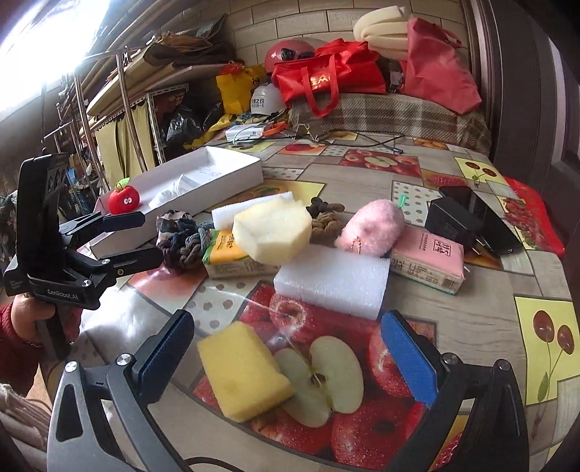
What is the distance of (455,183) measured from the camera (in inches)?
12.28

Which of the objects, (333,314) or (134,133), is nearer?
(333,314)

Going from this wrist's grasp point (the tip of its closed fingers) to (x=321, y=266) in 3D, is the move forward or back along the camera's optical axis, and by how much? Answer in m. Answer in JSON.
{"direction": "forward", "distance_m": 0.052}

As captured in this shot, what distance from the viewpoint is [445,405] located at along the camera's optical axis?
0.137 feet

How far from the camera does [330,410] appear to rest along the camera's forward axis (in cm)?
11.1

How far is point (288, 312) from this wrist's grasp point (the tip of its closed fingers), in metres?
0.05

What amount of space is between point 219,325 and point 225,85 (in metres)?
1.03

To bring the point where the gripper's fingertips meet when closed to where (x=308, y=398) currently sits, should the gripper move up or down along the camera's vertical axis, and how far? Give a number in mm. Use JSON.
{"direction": "down", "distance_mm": 61}

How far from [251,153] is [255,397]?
52.8 centimetres

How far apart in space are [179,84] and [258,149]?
0.96m

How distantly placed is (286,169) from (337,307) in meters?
0.31

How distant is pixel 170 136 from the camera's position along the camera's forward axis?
3.175 ft

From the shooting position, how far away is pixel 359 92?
0.60 metres

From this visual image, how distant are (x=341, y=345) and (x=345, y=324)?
0.02 metres

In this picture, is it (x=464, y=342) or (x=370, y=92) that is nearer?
(x=464, y=342)

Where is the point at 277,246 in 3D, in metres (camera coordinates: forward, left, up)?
(0.166, 0.007, 0.000)

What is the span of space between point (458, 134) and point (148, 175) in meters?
0.86

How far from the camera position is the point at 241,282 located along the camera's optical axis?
0.20 m

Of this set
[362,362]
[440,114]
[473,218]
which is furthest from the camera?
[440,114]

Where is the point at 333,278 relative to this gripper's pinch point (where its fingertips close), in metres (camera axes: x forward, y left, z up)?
(0.042, -0.035, 0.011)

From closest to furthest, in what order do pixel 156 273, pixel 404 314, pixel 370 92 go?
pixel 404 314 → pixel 156 273 → pixel 370 92

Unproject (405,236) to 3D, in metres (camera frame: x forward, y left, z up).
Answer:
(0.185, -0.108, 0.009)

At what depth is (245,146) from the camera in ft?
1.95

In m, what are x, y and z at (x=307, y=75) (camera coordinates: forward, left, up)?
(0.612, -0.068, 0.594)

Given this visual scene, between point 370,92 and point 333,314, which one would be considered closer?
point 333,314

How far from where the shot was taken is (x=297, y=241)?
0.17 m

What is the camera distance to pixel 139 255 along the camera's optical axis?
14.2cm
